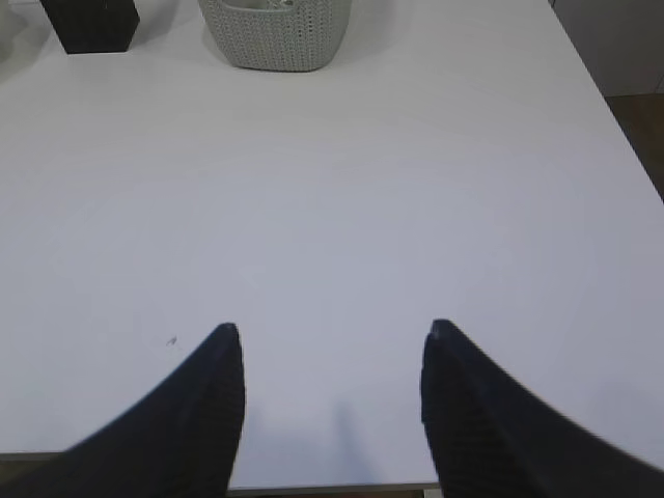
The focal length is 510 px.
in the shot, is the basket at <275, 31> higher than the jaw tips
yes
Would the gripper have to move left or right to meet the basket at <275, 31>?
left
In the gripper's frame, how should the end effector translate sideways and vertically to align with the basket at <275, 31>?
left: 1.7 in / up: 1.7 in
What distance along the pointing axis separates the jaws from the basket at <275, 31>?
approx. 17.4 in
